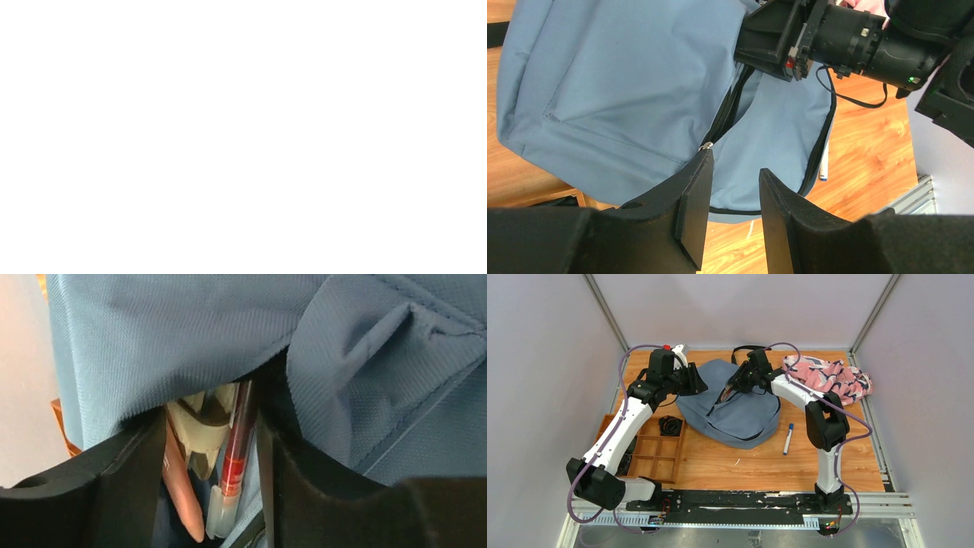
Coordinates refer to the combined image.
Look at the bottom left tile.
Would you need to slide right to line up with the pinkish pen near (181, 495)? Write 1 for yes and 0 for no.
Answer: 0
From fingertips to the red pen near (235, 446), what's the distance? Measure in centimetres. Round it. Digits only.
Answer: 2
